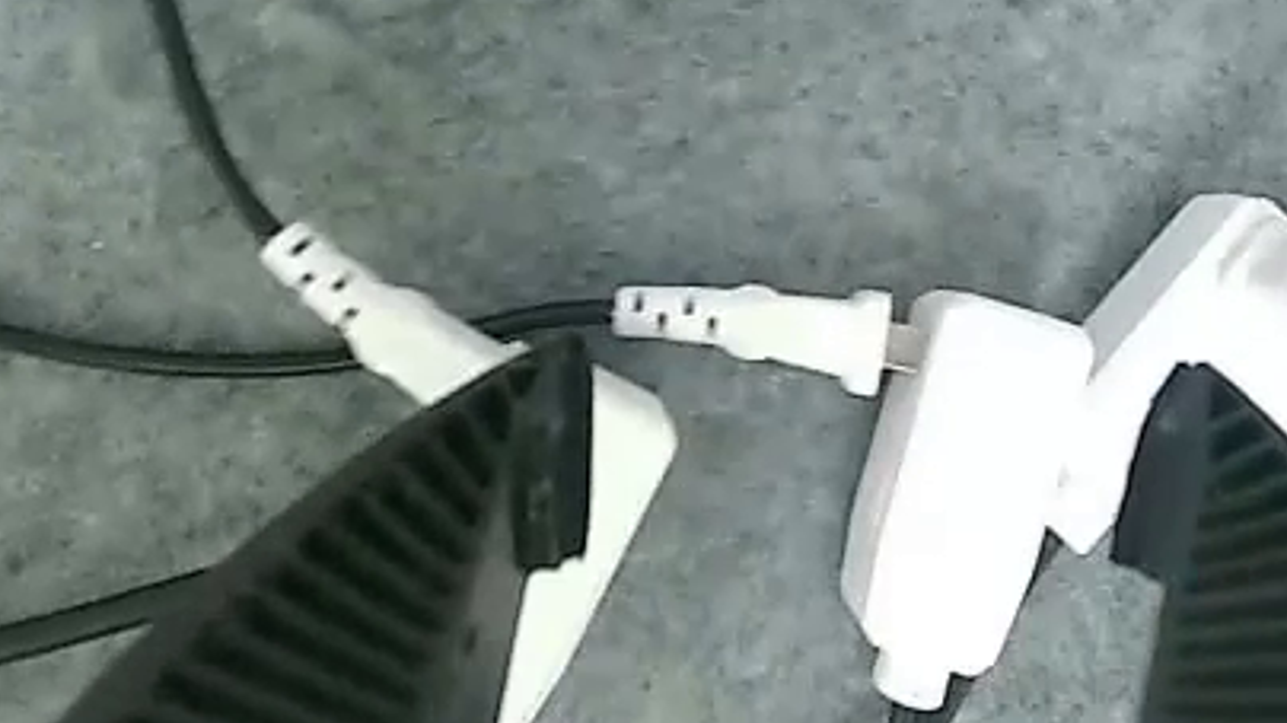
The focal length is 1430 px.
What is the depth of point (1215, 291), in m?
0.205
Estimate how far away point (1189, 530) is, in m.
0.105
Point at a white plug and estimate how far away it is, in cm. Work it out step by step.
Position in the image: (976, 428)
Opposite edges: (897, 703), (1009, 308)
Size in the image = sqrt((1009 - 897)^2 + (703 - 308)^2) = 411 px
Real size: about 6.0 cm
Distance from the camera = focal length * real size / size in the image = 1430 * 6.0 / 411 = 20.9 cm
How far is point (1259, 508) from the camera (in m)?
0.106
